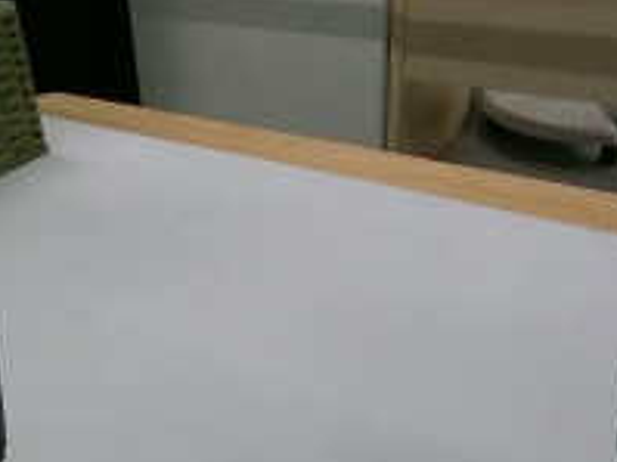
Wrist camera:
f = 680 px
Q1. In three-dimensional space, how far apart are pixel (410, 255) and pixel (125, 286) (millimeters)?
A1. 171 mm

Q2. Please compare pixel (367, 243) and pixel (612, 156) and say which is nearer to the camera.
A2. pixel (367, 243)

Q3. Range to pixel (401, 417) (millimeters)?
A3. 297 mm

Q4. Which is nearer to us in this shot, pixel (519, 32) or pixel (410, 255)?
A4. pixel (410, 255)

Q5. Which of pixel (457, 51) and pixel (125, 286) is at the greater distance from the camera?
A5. pixel (457, 51)

